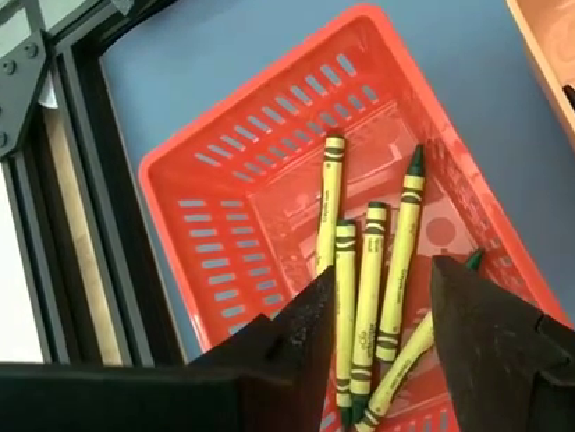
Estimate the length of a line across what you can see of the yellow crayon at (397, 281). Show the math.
True span ≈ 9.2 cm
Endpoints: (384, 361), (421, 146)
Span in the image = √((421 − 384)² + (361 − 146)²) = 218 px
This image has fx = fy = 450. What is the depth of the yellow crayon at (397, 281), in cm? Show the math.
Depth = focal length × true span ÷ span in the image = 450 × 9.2 ÷ 218 = 19.0 cm
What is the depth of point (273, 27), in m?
0.234
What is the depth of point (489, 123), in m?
0.191
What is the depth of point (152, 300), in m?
0.240
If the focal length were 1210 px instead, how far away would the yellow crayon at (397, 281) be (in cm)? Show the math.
Depth = focal length × true span ÷ span in the image = 1210 × 9.2 ÷ 218 = 51.1 cm
